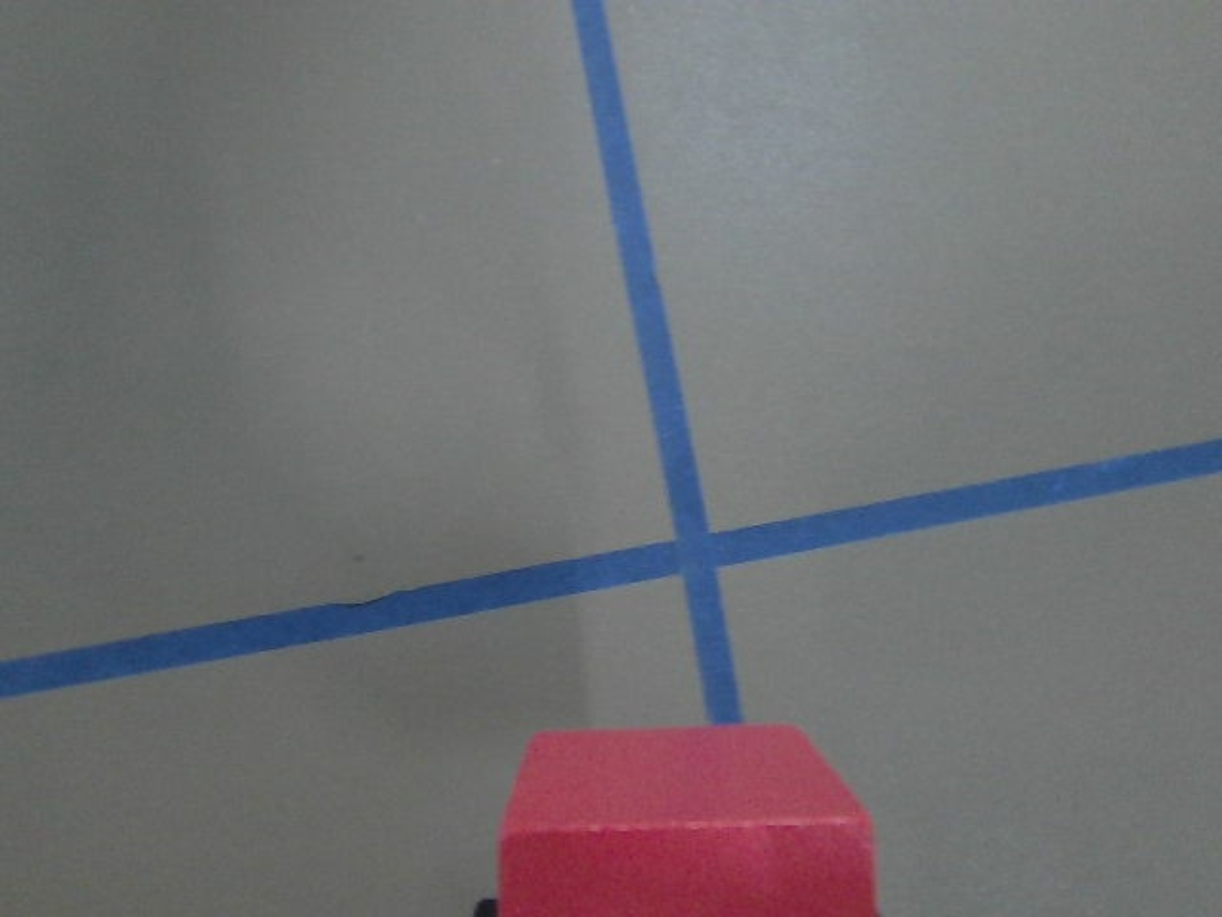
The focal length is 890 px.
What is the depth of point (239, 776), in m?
0.244
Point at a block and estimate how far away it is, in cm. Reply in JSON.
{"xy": [707, 820], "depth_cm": 12.2}
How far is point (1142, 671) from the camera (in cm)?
25.3
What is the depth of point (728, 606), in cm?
25.3
